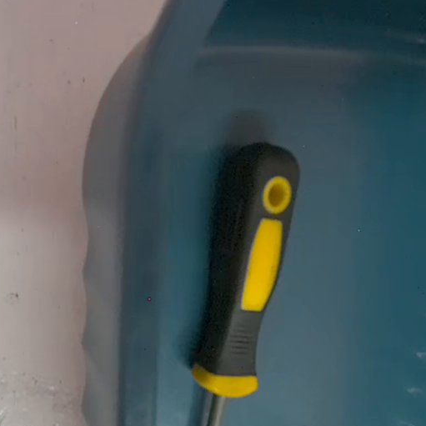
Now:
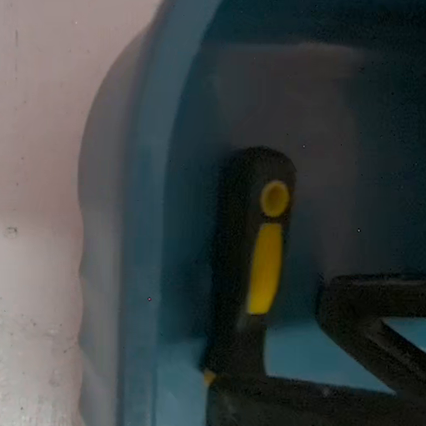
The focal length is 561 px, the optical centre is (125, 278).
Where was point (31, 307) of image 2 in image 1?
[32, 366]
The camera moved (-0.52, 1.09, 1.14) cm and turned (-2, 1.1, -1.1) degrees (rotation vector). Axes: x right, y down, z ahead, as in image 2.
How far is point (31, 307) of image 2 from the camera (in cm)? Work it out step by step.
Same point in image 1: (32, 366)
Lens distortion: small, but non-square pixels can throw off triangulation
Estimated depth ≈ 16.2 cm
